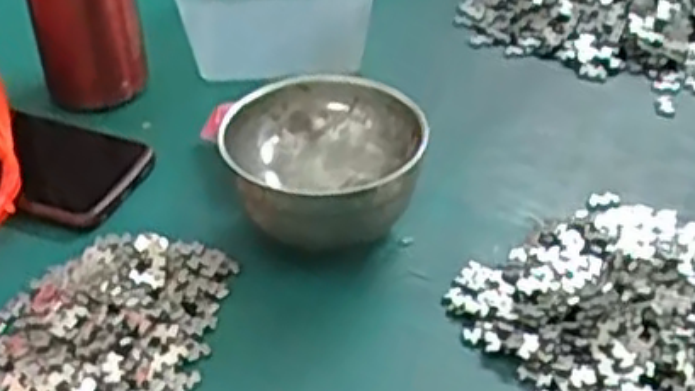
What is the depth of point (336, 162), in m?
0.527
